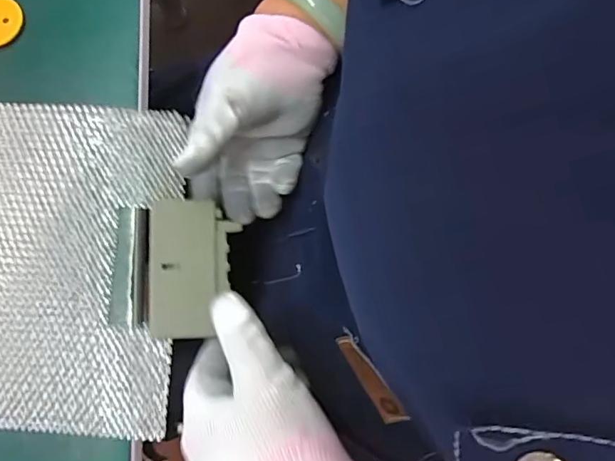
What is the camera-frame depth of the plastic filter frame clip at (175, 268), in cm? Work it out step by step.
Edge pixels: (175, 199), (175, 339)
Actual size parallel to the image plane ≈ 8.8 cm
Size in pixels = 339 − 199 = 140 px
Focal length ≈ 530 px
Distance = focal length × actual size ÷ size in pixels = 530 × 8.8 ÷ 140 = 33.3 cm
